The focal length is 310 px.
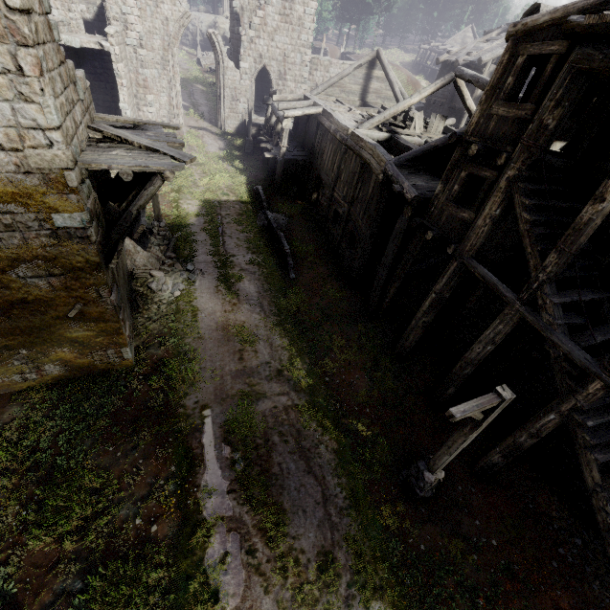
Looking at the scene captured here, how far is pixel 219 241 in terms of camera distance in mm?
16331

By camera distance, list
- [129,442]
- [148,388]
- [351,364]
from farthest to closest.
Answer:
[351,364], [148,388], [129,442]

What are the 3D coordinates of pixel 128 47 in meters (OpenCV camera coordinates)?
(-12.94, -18.90, 22.50)

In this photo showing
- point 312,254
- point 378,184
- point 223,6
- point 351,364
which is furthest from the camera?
point 223,6

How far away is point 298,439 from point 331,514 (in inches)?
85.3

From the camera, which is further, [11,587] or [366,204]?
[366,204]

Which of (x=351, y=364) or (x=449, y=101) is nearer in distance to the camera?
(x=351, y=364)

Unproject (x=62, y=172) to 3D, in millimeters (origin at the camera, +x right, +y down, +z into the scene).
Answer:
(-5050, -2751, 6391)

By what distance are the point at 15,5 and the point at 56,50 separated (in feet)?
7.47

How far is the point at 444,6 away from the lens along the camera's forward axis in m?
60.9

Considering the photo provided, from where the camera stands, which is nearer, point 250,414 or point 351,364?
point 250,414

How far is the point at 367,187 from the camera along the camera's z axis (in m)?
14.1

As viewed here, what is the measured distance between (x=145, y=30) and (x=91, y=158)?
2328 centimetres

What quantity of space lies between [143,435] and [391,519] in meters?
7.38

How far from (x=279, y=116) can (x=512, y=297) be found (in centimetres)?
1813

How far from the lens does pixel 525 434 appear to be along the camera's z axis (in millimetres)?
8042

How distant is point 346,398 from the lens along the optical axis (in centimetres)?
1099

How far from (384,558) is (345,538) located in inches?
42.3

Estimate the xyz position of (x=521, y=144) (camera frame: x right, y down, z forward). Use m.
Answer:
(5.45, -4.05, 7.71)

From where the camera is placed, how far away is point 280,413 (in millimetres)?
10028

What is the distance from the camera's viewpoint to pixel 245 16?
27809mm

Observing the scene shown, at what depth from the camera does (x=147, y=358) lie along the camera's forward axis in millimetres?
10830

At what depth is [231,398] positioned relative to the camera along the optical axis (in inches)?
398
